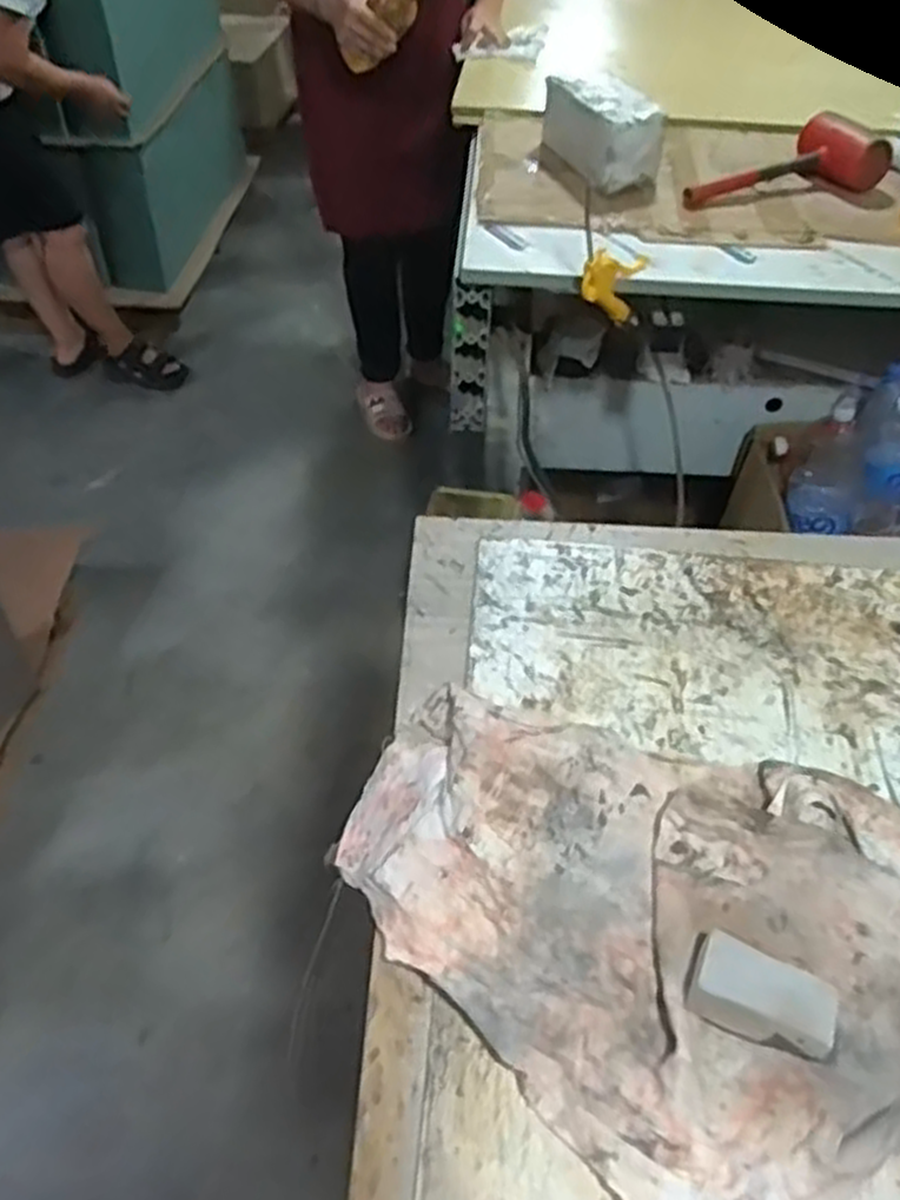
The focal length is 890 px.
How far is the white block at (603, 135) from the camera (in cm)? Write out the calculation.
Edges: (541, 134), (664, 134)
Physical size across the line of sight ≈ 18.1 cm
Size in the image = 664 - 541 = 123 px
Depth = focal length · physical size / size in the image = 890 · 18.1 / 123 = 131.0 cm
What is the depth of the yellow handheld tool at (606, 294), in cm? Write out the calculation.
Edges: (634, 260), (624, 326)
Physical size across the line of sight ≈ 8.3 cm
Size in the image = √((634 - 624)² + (326 - 260)²) = 67 px
Depth = focal length · physical size / size in the image = 890 · 8.3 / 67 = 110.3 cm
